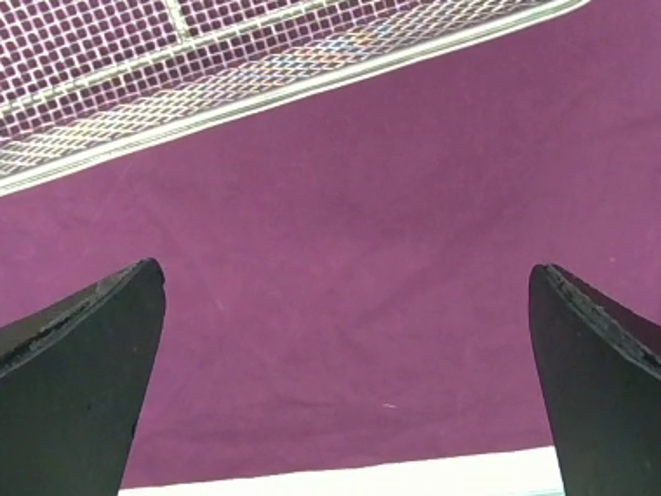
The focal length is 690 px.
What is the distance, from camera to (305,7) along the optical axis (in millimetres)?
295

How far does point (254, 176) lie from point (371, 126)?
0.061 m

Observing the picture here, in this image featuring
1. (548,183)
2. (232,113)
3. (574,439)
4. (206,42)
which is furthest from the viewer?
(548,183)

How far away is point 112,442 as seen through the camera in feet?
0.409

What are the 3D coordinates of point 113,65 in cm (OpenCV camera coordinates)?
(-9.5, -8.0, 30.0)

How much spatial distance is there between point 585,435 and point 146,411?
1.040 ft

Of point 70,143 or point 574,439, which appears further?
point 70,143

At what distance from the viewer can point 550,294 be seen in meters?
0.131

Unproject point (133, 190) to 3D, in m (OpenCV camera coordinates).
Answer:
(-0.093, -0.028, 0.330)

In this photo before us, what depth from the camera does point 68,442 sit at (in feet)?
0.352

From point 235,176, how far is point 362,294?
0.092m

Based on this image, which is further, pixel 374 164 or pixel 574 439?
pixel 374 164

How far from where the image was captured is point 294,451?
1.341 feet

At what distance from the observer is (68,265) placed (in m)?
0.345

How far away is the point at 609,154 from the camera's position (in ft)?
1.109

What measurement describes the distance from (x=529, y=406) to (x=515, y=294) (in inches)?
3.11

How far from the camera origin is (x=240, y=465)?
0.410 metres

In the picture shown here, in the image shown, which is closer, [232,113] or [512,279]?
[232,113]

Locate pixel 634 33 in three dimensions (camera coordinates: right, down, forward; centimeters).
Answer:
(14.5, -10.2, 31.0)

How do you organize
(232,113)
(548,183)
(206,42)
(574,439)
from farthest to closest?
(548,183), (206,42), (232,113), (574,439)

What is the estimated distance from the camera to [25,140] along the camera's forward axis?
0.306 meters

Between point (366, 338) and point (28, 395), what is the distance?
290 mm
